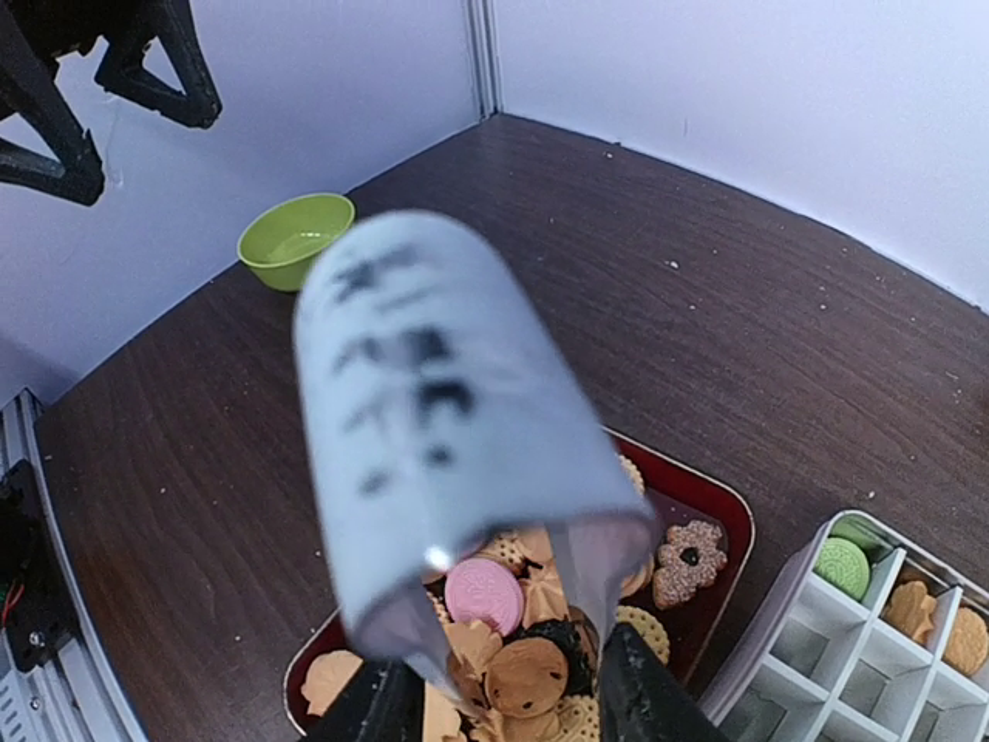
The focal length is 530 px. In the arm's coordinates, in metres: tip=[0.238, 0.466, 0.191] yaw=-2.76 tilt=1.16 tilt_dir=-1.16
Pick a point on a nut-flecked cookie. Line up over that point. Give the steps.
Nut-flecked cookie: at (691, 560)
Going straight down, the gripper lands at: (541, 711)
Offset right in the image ≈ 0.084 m
Offset up in the image ≈ 0.076 m
Image right, in the arm's axes = (cos(yaw), sin(yaw)) = (cos(-2.76), sin(-2.76)) = (-0.928, -0.372)
Image up, in the arm's axes = (-sin(yaw), cos(yaw)) = (0.372, -0.928)
Move = offset right × image right + offset up × image up = 0.084 × (-0.928, -0.372) + 0.076 × (0.372, -0.928) = (-0.050, -0.102) m
New position = tip + move = (0.238, 0.466) + (-0.050, -0.102) = (0.188, 0.364) m
Distance to move = √((-0.050)² + (-0.102)²) = 0.114 m
Lined up before moving (within 0.02 m)? 0.114 ≥ 0.02, so no
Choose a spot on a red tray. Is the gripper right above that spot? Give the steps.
Red tray: at (685, 495)
Going straight down, the gripper lands at: (541, 711)
Offset right in the image ≈ 0.088 m
Offset up in the image ≈ 0.117 m
Image right, in the arm's axes = (cos(yaw), sin(yaw)) = (cos(-2.76), sin(-2.76)) = (-0.928, -0.372)
Image up, in the arm's axes = (-sin(yaw), cos(yaw)) = (0.372, -0.928)
Move = offset right × image right + offset up × image up = 0.088 × (-0.928, -0.372) + 0.117 × (0.372, -0.928) = (-0.038, -0.141) m
New position = tip + move = (0.238, 0.466) + (-0.038, -0.141) = (0.200, 0.325) m
Distance to move = √((-0.038)² + (-0.141)²) = 0.146 m
Lined up (within 0.02 m)? 0.146 ≥ 0.02, so no
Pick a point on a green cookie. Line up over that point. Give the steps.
Green cookie: at (842, 565)
Going straight down, the gripper lands at: (541, 711)
Offset right in the image ≈ 0.164 m
Offset up in the image ≈ 0.052 m
Image right, in the arm's axes = (cos(yaw), sin(yaw)) = (cos(-2.76), sin(-2.76)) = (-0.928, -0.372)
Image up, in the arm's axes = (-sin(yaw), cos(yaw)) = (0.372, -0.928)
Move = offset right × image right + offset up × image up = 0.164 × (-0.928, -0.372) + 0.052 × (0.372, -0.928) = (-0.133, -0.109) m
New position = tip + move = (0.238, 0.466) + (-0.133, -0.109) = (0.105, 0.357) m
Distance to move = √((-0.133)² + (-0.109)²) = 0.172 m
Lined up before moving (within 0.02 m)? 0.172 ≥ 0.02, so no
